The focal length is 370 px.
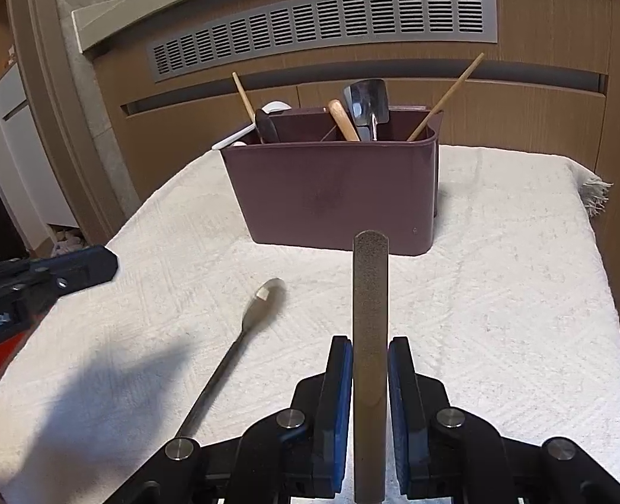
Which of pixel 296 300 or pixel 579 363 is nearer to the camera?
pixel 579 363

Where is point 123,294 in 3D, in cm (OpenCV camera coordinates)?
(-19.7, 4.3, 34.5)

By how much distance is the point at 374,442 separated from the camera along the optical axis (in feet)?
0.319

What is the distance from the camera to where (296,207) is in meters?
0.315

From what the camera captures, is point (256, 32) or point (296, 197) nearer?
point (296, 197)

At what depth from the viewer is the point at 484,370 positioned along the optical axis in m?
0.202

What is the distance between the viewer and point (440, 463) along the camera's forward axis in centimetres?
6.3

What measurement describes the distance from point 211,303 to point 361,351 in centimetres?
22.8

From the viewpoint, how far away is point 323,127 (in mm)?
336

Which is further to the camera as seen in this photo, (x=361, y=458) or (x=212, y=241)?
(x=212, y=241)

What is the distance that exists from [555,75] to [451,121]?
0.161 metres

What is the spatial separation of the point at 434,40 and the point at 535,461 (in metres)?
0.470

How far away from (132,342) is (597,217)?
61.3 centimetres

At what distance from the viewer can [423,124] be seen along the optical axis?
28.1 cm

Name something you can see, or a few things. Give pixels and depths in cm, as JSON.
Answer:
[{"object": "cloth", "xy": [520, 295], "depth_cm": 24.0}, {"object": "box", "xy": [335, 194], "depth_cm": 29.0}, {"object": "metal spoon", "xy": [247, 330], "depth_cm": 27.6}]

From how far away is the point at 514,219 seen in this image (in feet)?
1.020

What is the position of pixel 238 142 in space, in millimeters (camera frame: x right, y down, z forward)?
(-66, -97, 315)

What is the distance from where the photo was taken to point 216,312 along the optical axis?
0.979ft
